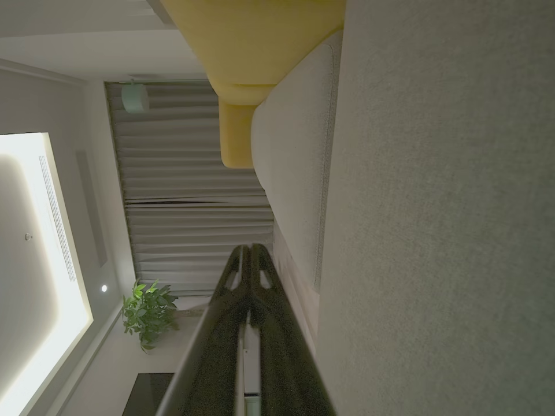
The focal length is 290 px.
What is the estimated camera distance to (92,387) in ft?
8.18

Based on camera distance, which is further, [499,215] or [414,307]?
[414,307]

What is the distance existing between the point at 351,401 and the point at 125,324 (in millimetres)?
3517

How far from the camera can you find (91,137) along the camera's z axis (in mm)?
3325

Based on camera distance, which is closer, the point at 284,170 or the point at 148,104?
the point at 284,170

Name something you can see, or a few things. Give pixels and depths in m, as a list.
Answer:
- leafy potted plant [148,312]: 3.106 m

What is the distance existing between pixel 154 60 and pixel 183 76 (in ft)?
2.64

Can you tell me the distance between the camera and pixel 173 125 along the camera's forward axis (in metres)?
3.43

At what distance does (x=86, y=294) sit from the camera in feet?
9.46

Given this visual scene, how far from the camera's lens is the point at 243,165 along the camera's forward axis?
9.405ft

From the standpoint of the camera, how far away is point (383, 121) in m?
0.26

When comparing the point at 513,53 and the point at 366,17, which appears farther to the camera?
the point at 366,17

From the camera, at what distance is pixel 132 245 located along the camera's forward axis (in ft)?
12.41

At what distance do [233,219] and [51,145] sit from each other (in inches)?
85.68

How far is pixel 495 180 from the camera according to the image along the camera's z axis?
0.491 ft

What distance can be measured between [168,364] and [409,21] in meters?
3.45

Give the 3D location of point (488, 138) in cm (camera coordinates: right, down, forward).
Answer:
(10.5, -3.5, 15.5)

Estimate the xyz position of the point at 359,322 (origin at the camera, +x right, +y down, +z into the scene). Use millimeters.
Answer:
(80, 113, 282)
